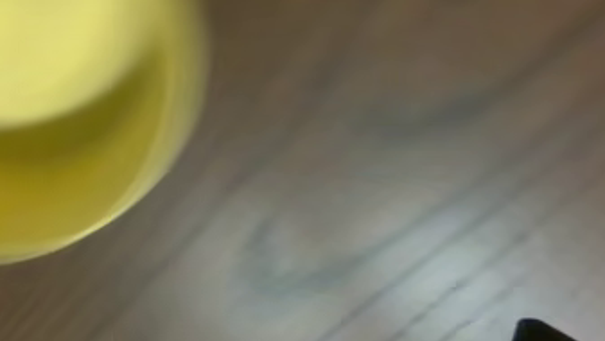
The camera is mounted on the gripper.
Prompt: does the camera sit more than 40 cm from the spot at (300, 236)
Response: No

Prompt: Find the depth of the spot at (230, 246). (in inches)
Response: 8.7 in

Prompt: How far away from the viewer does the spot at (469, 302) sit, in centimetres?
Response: 24.5 cm

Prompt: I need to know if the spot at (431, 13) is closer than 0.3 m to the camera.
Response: Yes

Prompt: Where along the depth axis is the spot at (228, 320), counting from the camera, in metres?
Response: 0.232 m

